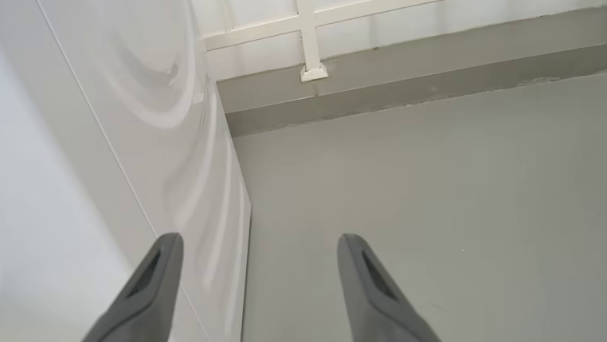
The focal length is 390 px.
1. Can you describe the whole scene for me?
Two dark grey gripper fingers reach in from the bottom of the view, over a smooth grey floor. A glossy white panel with moulded curves stands on the left. Along the back is a raised grey ledge with a cream-coloured metal railing fixed to it.
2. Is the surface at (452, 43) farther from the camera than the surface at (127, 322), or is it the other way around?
The surface at (452, 43)
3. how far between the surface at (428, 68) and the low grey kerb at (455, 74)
Approx. 6.3 cm
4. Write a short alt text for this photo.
Gripper above a plain grey floor
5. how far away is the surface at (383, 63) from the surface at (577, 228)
Approx. 59.8 cm
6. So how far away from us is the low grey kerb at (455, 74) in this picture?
Approx. 97.3 cm
